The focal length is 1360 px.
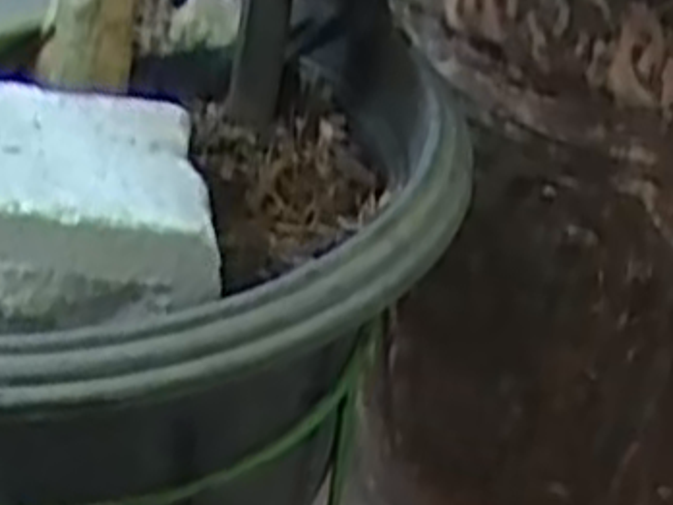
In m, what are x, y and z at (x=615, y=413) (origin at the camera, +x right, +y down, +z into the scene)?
(0.165, 0.095, 0.802)

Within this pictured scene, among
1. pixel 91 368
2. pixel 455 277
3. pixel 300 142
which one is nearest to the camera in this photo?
pixel 91 368

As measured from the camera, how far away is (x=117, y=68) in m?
0.578

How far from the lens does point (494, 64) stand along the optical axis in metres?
0.732

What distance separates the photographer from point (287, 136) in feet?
2.258

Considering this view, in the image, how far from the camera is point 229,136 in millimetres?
685

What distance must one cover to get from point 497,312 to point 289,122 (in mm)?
189

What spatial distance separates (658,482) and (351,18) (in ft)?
1.225

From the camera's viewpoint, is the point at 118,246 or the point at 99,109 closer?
the point at 118,246

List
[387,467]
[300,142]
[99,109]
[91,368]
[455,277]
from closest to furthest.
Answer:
[91,368] < [99,109] < [300,142] < [455,277] < [387,467]

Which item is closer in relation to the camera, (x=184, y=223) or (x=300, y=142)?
(x=184, y=223)

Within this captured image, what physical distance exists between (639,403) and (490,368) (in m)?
0.097

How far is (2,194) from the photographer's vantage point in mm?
496

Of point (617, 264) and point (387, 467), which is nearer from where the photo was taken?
point (617, 264)

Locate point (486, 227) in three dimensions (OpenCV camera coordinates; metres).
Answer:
(0.085, -0.014, 0.773)

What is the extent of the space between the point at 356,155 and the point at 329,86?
0.171ft

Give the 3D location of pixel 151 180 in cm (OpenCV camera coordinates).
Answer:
(-7.0, -2.7, 51.3)

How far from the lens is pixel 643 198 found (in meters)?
0.713

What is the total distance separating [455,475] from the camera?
0.869m

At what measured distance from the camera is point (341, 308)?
493 mm

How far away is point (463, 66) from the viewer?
753 mm

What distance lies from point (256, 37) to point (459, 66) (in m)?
0.122

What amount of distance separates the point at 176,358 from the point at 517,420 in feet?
1.305
